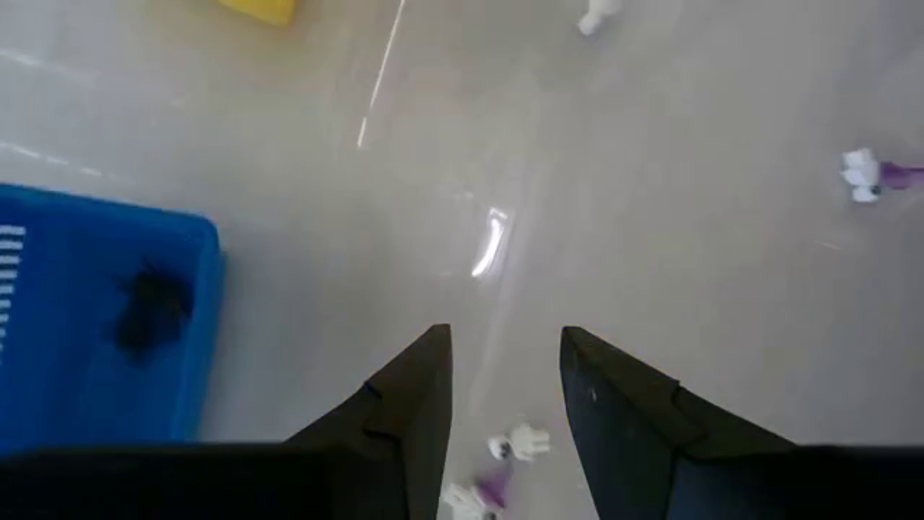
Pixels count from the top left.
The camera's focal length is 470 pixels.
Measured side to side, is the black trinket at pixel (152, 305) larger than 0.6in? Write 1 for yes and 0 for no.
1
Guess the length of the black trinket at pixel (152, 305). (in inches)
1.9in
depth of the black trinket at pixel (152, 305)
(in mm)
235mm
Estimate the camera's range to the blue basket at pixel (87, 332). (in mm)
232mm
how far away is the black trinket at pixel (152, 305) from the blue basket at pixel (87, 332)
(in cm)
3.4cm
